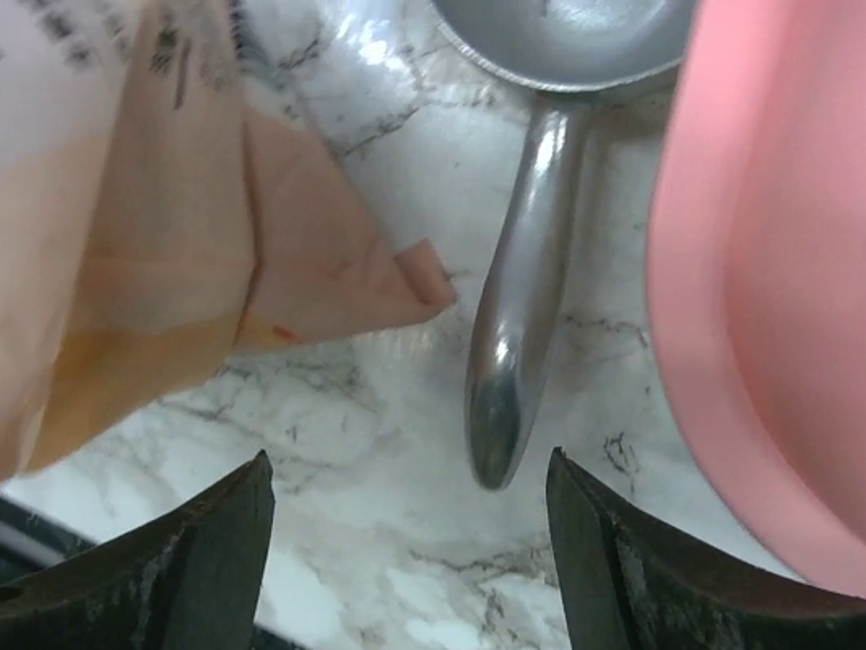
[request] side-to-side offset of the scoop at (587, 56) from fingertips
(Unit: millimetres)
[reply] 47 to the right
[request] How far forward is the scoop at (587, 56), measured from the fingertips along where the gripper points (millimetres)?
[reply] 95
